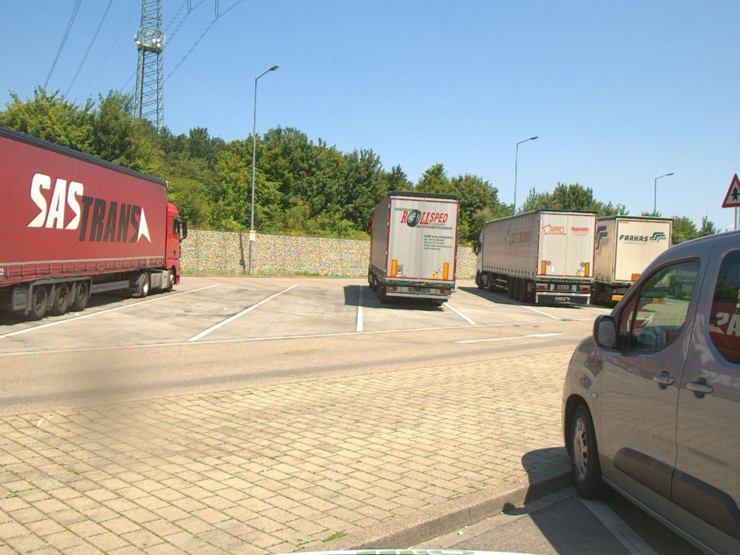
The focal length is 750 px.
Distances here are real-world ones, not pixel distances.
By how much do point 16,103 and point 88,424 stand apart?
1688 inches

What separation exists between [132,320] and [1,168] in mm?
5037

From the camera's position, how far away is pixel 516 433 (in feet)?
22.1

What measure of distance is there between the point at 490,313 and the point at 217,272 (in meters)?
24.3

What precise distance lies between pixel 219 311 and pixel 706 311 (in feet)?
63.6

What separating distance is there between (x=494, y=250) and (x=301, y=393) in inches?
1371

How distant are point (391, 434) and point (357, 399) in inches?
61.6

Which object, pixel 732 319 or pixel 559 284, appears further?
pixel 559 284

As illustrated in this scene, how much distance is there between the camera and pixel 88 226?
795 inches

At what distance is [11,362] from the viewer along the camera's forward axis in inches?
459

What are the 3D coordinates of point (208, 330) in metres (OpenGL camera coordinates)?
(-3.77, -1.18, -17.43)

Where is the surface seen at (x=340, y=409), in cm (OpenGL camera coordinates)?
(-30, -127, -752)

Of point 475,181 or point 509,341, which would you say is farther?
point 475,181

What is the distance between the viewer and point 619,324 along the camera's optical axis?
185 inches

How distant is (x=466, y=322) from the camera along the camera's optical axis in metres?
23.0

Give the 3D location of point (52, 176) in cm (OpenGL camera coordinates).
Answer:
(-753, 228, -1777)

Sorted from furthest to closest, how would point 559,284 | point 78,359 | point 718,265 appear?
point 559,284, point 78,359, point 718,265

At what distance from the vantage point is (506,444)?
6.28 meters

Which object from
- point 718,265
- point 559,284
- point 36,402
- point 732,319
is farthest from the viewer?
point 559,284

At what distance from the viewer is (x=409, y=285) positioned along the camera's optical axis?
29.1m

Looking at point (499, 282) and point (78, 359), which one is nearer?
point (78, 359)

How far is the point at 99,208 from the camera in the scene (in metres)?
21.2

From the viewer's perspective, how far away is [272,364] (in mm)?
11720
